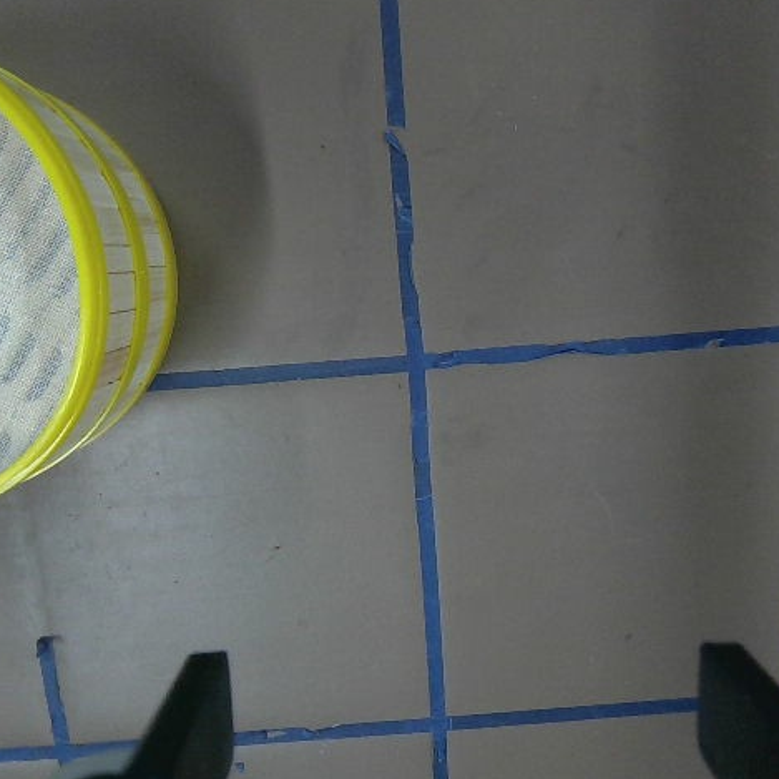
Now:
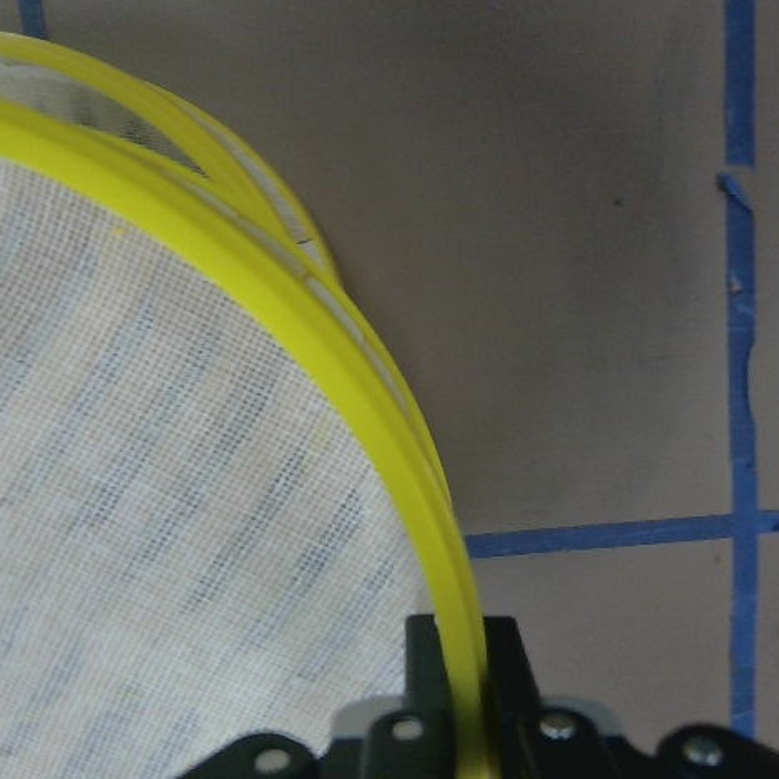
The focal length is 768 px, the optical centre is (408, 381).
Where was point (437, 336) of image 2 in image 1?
[210, 232]
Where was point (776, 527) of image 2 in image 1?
[435, 365]
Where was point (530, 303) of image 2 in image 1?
[269, 211]
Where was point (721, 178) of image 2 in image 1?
[385, 134]
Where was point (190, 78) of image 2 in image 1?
[47, 60]
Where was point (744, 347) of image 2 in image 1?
[407, 244]
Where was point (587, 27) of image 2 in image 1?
[297, 37]
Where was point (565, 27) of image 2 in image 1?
[284, 36]
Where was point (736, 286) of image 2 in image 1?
[399, 203]
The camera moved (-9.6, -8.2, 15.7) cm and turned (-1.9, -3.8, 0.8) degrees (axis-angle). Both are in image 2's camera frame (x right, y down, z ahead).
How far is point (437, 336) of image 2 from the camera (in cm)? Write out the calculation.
Same point in image 1: (210, 232)
Lens distortion: small
Without the rotation = (210, 232) rotated by (1.9, 3.8, -0.8) degrees = (260, 210)
Disparity in x = 260 − 437 = -177 px
Pixels from centre = 260 − 408 = -148 px
Depth = (focal length × move right − pixels from centre × move ahead) ÷ disparity = (768 × (-9.6) − (-148) × 15.7) ÷ (-177) = (-7372.8 − (-2323.6)) ÷ (-177) = -5049.2 ÷ (-177) = 28.5 cm
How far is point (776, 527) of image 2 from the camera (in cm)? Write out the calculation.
Same point in image 1: (435, 365)
Lens distortion: small
Without the rotation = (435, 365) rotated by (1.9, 3.8, -0.8) degrees = (486, 339)
Disparity in x = 486 − 776 = -290 px
Pixels from centre = 486 − 408 = 78 px
Depth = (focal length × move right − pixels from centre × move ahead) ÷ disparity = (768 × (-9.6) − 78 × 15.7) ÷ (-290) = (-7372.8 − 1224.6) ÷ (-290) = -8597.4 ÷ (-290) = 29.6 cm
